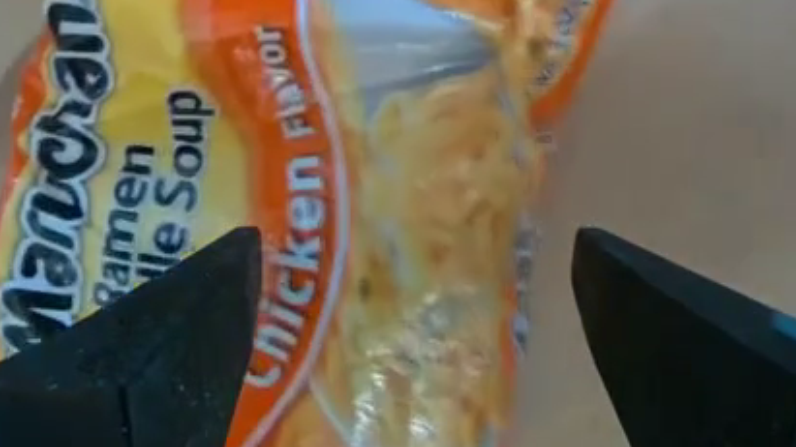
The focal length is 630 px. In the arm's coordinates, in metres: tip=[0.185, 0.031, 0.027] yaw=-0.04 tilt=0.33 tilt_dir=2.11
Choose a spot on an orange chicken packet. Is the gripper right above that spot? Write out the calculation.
Orange chicken packet: pixel (293, 175)
Going straight down, the gripper lands at: (414, 249)
Error right in the picture ~ -0.022 m
Error up in the picture ~ 0.013 m
Picture right, in the arm's axes = (cos(yaw), sin(yaw)) = (cos(-0.04), sin(-0.04)) = (0.999, -0.040)
Picture up, in the arm's axes = (-sin(yaw), cos(yaw)) = (0.040, 0.999)
Move = error right * picture right + error up * picture up = -0.022 * (0.999, -0.040) + 0.013 * (0.040, 0.999) = (-0.021, 0.014) m
New position = tip + move = (0.185, 0.031) + (-0.021, 0.014) = (0.164, 0.045) m
Distance to move = sqrt((-0.021)**2 + 0.014**2) = 0.025 m
Lined up (within 0.02 m)? 0.025 >= 0.02, so no
